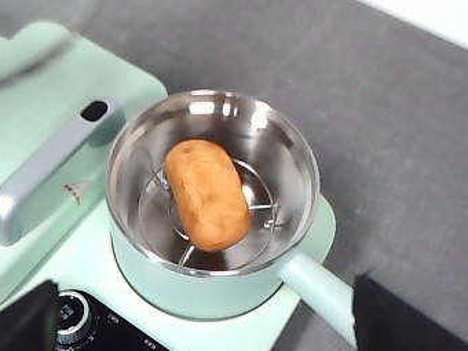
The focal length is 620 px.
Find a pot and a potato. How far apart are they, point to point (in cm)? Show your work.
Pot: at (190, 282), depth ≈ 41.7 cm
Potato: at (200, 171), depth ≈ 45.3 cm
Offset across the image ≈ 7.4 cm
Depth offset = 45.3 - 41.7 = 3.6 cm
Straight-line distance = √(offset across the image² + depth offset²) = √(7.4² + 3.6²) = 8.2 cm
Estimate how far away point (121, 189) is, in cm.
44.4
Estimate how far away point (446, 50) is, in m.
0.750
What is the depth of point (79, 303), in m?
0.456
